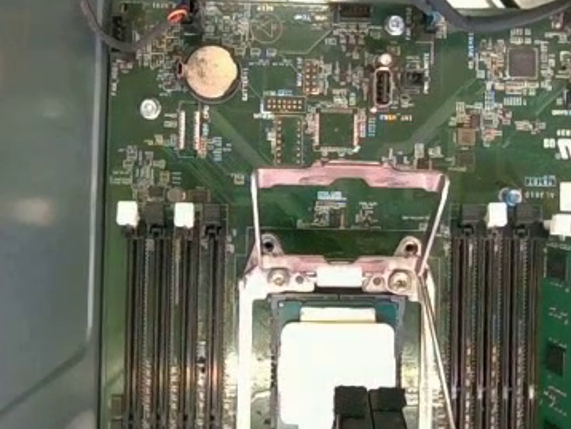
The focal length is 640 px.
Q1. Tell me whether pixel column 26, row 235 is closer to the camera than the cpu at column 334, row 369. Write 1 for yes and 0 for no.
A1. 1

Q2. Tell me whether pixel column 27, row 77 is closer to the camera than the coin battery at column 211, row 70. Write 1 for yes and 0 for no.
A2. 1

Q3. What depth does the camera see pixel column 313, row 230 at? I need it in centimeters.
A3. From where the picture was taken, pixel column 313, row 230 is about 24.8 centimetres away.

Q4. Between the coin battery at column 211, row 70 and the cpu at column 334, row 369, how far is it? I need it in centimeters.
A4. Straight-line distance, the cpu at column 334, row 369 to the coin battery at column 211, row 70: 12.2 centimetres.

